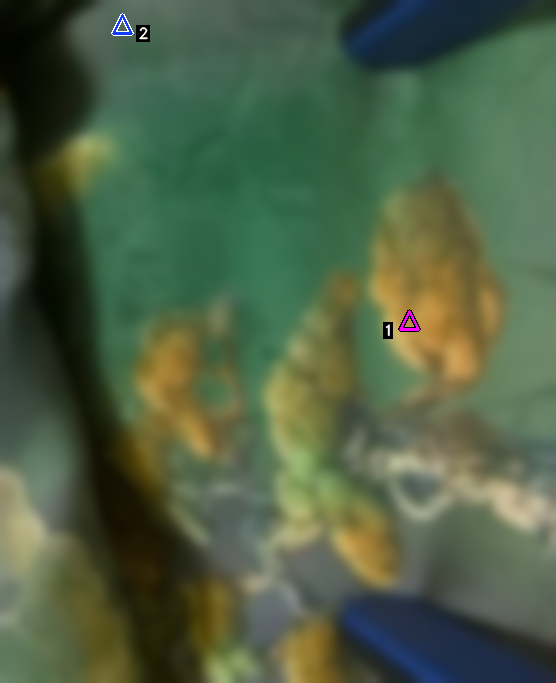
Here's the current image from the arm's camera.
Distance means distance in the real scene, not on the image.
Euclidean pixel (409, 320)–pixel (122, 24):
76 mm
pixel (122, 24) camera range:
107 mm
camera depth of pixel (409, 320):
92 mm
